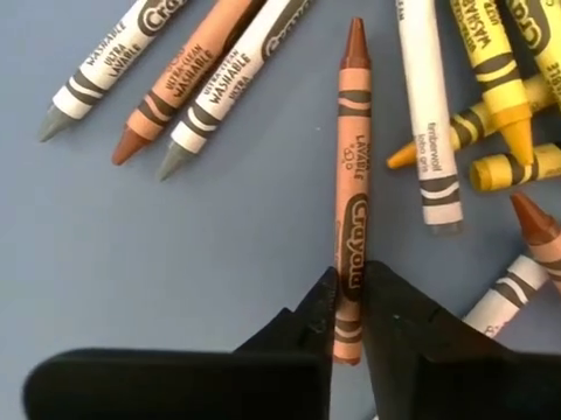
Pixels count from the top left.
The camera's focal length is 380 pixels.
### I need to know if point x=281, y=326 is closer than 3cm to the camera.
No

